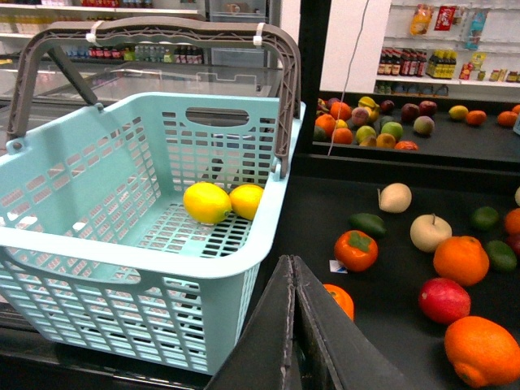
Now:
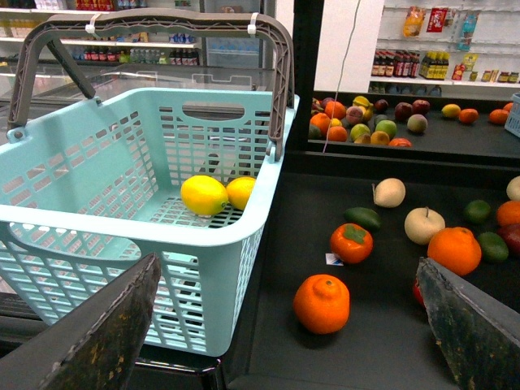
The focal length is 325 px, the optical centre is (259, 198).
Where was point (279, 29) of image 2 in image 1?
[285, 41]
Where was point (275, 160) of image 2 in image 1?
[281, 178]
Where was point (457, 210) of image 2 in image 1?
[464, 216]
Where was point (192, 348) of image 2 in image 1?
[192, 367]
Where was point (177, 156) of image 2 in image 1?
[180, 161]
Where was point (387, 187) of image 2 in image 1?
[393, 192]
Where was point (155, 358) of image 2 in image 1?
[155, 376]
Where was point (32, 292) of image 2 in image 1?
[30, 309]
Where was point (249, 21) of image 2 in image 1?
[254, 32]
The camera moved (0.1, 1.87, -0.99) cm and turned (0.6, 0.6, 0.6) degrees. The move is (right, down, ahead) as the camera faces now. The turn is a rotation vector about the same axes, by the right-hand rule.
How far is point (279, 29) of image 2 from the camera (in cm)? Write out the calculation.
In image 1: (285, 41)
Lens distortion: small
Corrected for the turn = (285, 41) rotated by (-0.6, -0.6, -0.6) degrees = (280, 45)
Disparity in y = 45 - 29 = 16 px
Pixels from centre = 45 - 198 = -153 px
Depth = (focal length · move down - pixels from centre · move ahead) / disparity = (325 · 1.87 - (-153) · (-0.99)) / 16 = (607.75 - 151.47) / 16 = 456.28 / 16 = 28.5 cm
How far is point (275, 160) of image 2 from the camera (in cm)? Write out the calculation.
In image 1: (281, 178)
Lens distortion: small
Corrected for the turn = (281, 178) rotated by (-0.6, -0.6, -0.6) degrees = (277, 181)
Disparity in y = 181 - 160 = 21 px
Pixels from centre = 181 - 198 = -17 px
Depth = (focal length · move down - pixels from centre · move ahead) / disparity = (325 · 1.87 - (-17) · (-0.99)) / 21 = (607.75 - 16.83) / 21 = 590.92 / 21 = 28.1 cm
